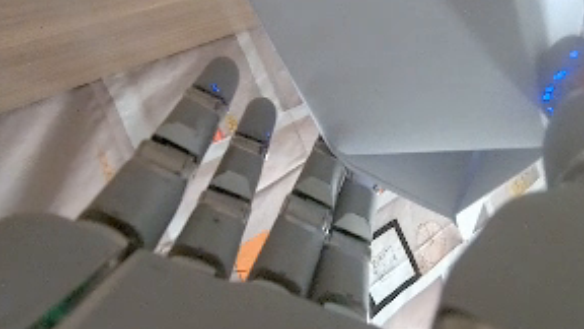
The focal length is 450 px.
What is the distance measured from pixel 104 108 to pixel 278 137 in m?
0.210

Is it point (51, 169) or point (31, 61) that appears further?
point (51, 169)

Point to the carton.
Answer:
(430, 15)

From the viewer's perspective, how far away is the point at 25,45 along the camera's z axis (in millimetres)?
350

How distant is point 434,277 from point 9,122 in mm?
586

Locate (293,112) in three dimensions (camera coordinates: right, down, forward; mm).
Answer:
(4, -65, 621)

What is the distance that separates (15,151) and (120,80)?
0.405 ft

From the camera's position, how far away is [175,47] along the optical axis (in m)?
0.536

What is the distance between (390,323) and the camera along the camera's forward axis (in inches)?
25.40

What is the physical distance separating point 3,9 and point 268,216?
14.24 inches

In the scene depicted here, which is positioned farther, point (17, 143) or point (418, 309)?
point (418, 309)

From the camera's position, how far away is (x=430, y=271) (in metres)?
0.691

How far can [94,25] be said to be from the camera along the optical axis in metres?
0.370

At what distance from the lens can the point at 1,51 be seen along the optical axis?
341 millimetres

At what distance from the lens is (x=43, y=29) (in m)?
0.337

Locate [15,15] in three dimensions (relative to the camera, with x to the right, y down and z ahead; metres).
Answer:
(-0.171, -0.086, 0.299)

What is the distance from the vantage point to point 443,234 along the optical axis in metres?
0.713

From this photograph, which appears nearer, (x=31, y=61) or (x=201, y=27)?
(x=31, y=61)
